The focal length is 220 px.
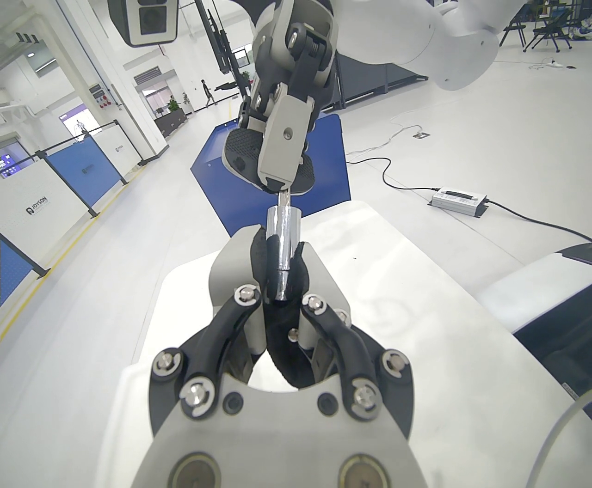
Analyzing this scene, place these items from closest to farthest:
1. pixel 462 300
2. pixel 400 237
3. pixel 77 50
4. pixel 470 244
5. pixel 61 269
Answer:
pixel 462 300 < pixel 400 237 < pixel 470 244 < pixel 61 269 < pixel 77 50

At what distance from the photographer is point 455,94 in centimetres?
277.1

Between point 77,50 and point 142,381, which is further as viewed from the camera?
point 77,50

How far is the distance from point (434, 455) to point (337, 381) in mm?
275

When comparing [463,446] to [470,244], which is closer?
[463,446]

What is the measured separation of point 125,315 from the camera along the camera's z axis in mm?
1504

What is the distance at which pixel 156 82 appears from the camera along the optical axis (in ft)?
18.583

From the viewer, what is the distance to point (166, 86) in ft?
19.158

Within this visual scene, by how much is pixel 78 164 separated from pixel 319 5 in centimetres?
502.6

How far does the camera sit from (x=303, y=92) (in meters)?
0.118

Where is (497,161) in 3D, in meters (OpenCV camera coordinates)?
(1.575, -0.633, 1.518)

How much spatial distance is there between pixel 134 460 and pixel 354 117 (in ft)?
13.123

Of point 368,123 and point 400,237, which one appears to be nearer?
point 400,237

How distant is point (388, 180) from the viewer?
1.785 m

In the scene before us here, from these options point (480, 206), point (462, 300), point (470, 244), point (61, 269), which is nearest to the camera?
point (462, 300)

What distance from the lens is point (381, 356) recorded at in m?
0.074

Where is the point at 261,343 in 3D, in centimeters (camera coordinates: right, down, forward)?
(-0.9, 4.1, 9.6)

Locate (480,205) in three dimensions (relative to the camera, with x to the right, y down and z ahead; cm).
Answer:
(111.0, -24.1, 119.2)

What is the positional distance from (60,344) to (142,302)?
68.2cm

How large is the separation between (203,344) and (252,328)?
0.78 inches

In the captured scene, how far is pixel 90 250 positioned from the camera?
260.3 cm

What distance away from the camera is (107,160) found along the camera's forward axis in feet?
13.907

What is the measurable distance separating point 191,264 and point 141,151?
242.99 inches
